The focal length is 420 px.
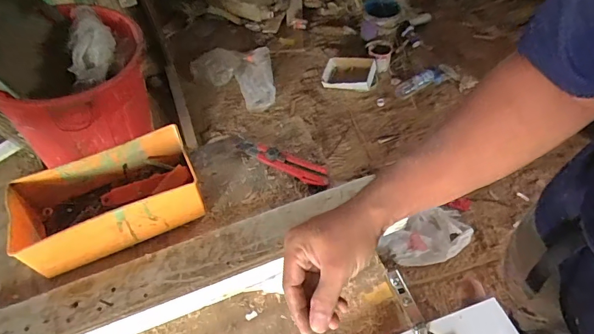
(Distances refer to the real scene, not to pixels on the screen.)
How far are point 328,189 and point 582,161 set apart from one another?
320 mm

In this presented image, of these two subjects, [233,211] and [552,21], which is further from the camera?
[233,211]

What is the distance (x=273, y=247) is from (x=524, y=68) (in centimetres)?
35.5

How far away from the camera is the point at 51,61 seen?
141.1 cm

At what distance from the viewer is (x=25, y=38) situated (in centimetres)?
134.2

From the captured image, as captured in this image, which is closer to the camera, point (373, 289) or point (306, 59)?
point (373, 289)

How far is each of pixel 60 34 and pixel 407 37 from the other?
1.570 meters

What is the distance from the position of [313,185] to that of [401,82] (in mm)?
1488

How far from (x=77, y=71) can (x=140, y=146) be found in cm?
85.9

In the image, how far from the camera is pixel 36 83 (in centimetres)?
139.9

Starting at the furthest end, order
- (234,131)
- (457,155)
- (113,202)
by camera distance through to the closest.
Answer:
(234,131)
(113,202)
(457,155)

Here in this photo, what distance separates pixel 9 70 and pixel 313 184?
123.6 centimetres

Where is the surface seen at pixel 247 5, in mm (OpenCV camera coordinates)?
(-288, -946, 2429)

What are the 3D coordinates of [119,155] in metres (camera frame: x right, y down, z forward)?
(-0.261, -0.017, 0.610)

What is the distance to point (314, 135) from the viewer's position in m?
1.812

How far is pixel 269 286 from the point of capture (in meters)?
0.531

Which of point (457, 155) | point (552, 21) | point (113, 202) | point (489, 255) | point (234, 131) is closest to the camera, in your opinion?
point (552, 21)

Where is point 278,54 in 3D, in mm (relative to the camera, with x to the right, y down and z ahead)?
(-100, -597, 2198)

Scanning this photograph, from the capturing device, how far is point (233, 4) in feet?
7.968

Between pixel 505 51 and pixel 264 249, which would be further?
pixel 505 51

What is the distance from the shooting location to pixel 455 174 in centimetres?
42.1

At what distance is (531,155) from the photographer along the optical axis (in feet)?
1.403

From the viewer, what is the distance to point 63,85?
1457 mm
